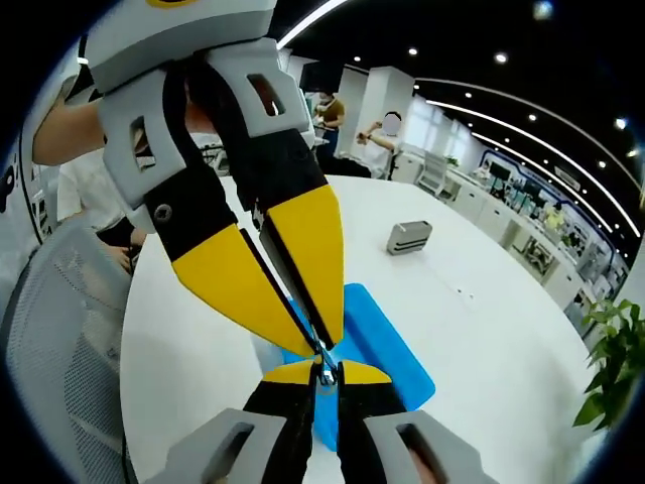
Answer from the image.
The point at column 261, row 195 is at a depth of 5.8 cm.
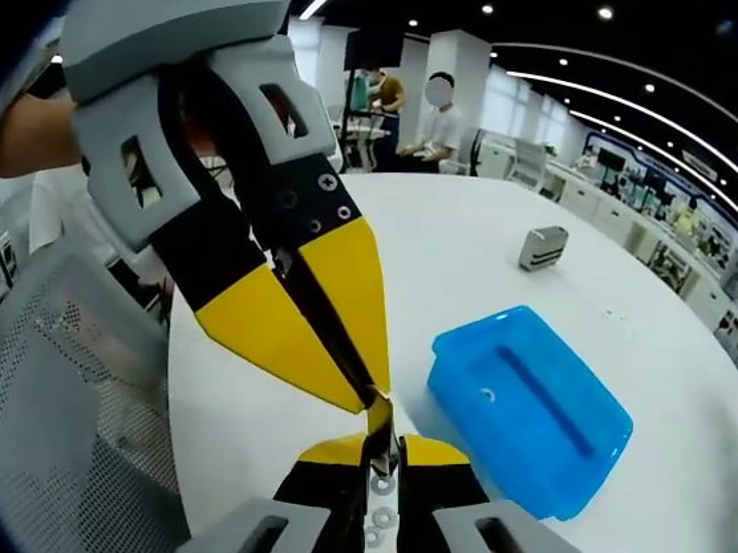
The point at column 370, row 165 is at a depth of 224.7 cm.
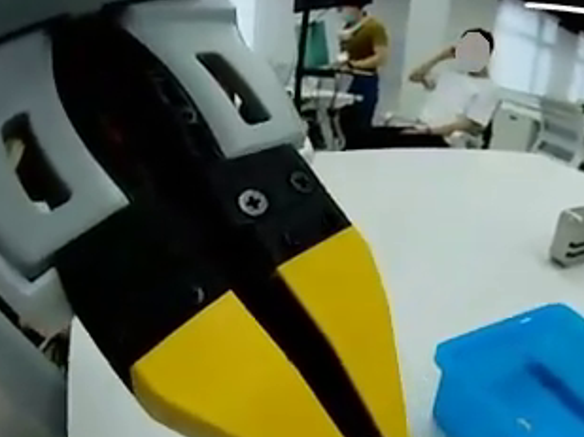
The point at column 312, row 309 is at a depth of 6.7 cm.
